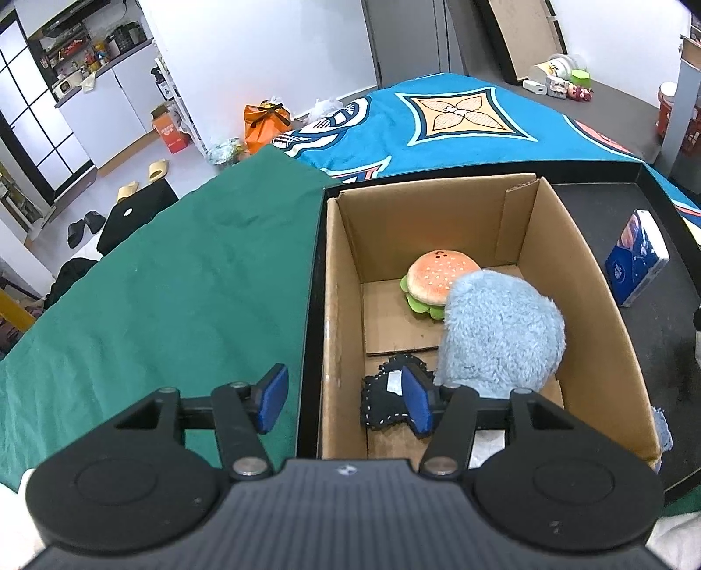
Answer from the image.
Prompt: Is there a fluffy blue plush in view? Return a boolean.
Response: true

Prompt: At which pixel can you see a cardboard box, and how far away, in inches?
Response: (565, 246), 6.7 inches

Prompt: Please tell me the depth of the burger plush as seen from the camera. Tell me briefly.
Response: The scene depth at the burger plush is 9.0 inches.

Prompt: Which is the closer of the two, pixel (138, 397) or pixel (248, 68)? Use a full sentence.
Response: From the camera's viewpoint, the closer of pixel (138, 397) and pixel (248, 68) is pixel (138, 397).

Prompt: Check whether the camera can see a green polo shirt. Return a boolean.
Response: false

